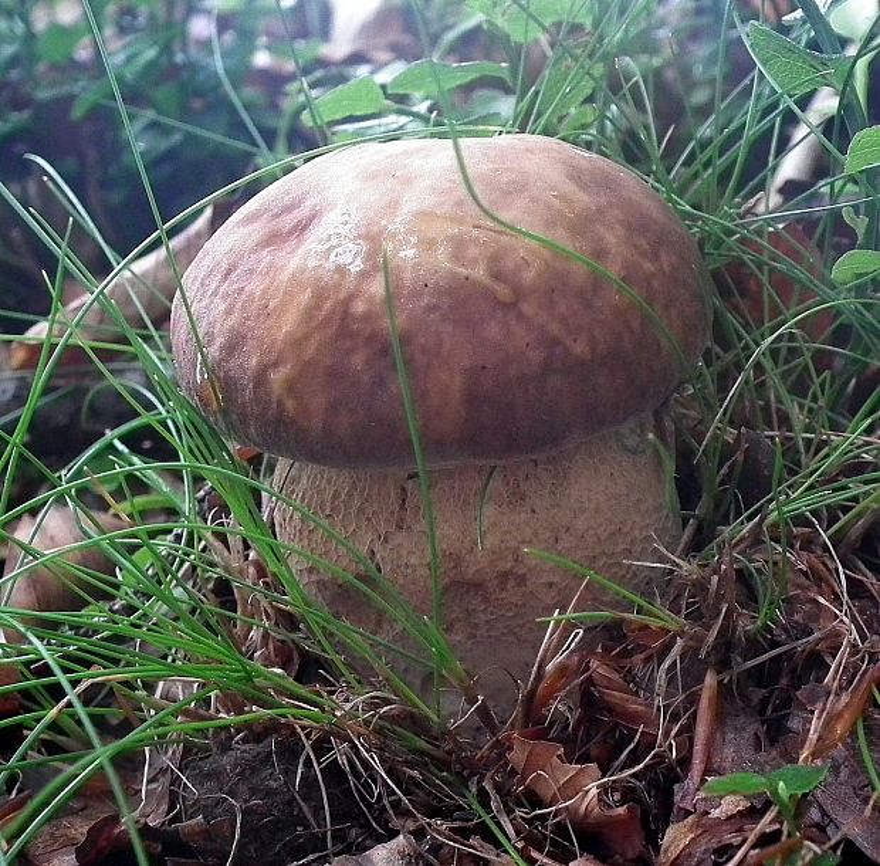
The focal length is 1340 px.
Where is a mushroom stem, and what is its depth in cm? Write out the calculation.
Location: (490, 555)
Endpoints: (297, 569), (677, 516)
Size in the image = sqrt((677 - 297)**2 + (569 - 516)**2) = 384 px
Real size ~ 7.2 cm
Depth = focal length * real size / size in the image = 1340 * 7.2 / 384 = 25.1 cm
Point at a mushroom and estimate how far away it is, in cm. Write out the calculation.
Location: (470, 369)
Endpoints: (308, 165), (606, 599)
Size in the image = sqrt((606 - 308)**2 + (599 - 165)**2) = 526 px
Real size ~ 9.1 cm
Depth = focal length * real size / size in the image = 1340 * 9.1 / 526 = 23.2 cm
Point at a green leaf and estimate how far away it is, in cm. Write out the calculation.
Location: (768, 781)
Endpoints: (703, 788), (826, 774)
Size in the image = sqrt((826 - 703)**2 + (788 - 774)**2) = 124 px
Real size ~ 1.8 cm
Depth = focal length * real size / size in the image = 1340 * 1.8 / 124 = 19.5 cm
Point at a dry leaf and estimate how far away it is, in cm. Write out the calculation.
Location: (575, 794)
Endpoints: (508, 738), (643, 849)
Size in the image = sqrt((643 - 508)**2 + (849 - 738)**2) = 175 px
Real size ~ 2.9 cm
Depth = focal length * real size / size in the image = 1340 * 2.9 / 175 = 22.2 cm
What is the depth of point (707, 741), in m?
0.223
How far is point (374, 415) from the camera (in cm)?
22.1
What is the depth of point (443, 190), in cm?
23.1
